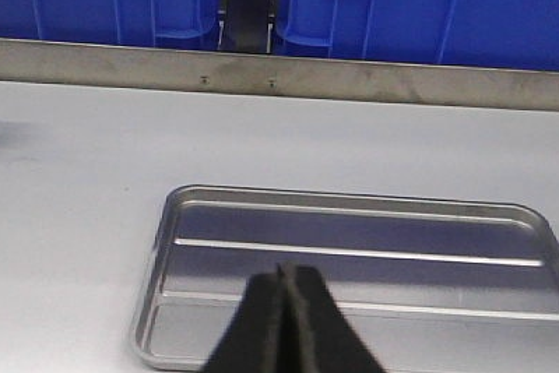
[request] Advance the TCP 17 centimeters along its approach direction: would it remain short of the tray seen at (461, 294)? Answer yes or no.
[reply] Yes.
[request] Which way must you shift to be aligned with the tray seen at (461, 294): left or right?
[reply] right
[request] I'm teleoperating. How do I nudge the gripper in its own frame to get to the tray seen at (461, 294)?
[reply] 9.9 centimeters right, 14.3 centimeters down and 22.6 centimeters forward.
